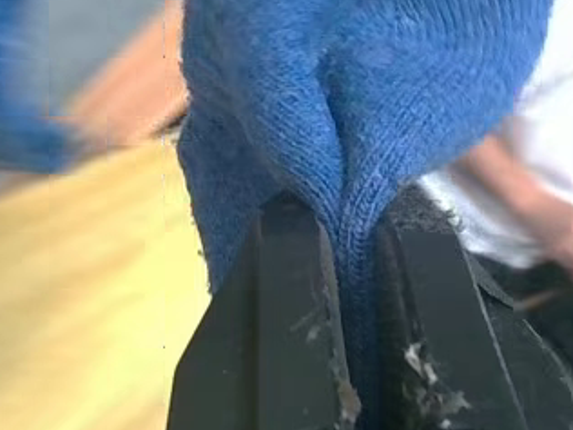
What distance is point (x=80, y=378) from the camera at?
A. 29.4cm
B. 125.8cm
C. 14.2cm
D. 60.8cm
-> A.
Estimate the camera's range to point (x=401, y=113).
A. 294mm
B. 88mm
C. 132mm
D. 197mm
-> B.
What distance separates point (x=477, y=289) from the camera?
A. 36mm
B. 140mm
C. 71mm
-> C.
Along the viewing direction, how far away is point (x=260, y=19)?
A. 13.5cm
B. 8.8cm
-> B.
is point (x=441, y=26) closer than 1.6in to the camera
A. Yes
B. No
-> B.
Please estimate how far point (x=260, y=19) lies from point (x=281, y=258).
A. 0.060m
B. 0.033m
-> B.
